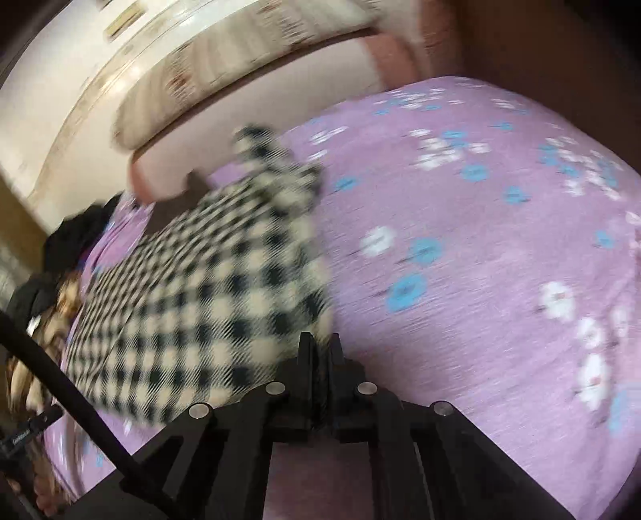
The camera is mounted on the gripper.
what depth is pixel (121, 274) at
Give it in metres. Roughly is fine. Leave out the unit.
0.28

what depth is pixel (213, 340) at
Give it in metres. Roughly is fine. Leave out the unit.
0.13

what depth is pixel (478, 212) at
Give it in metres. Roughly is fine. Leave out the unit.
0.14

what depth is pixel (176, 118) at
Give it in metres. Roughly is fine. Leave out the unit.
0.42

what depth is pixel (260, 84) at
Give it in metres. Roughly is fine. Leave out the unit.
0.40

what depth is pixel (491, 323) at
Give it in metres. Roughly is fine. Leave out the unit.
0.10

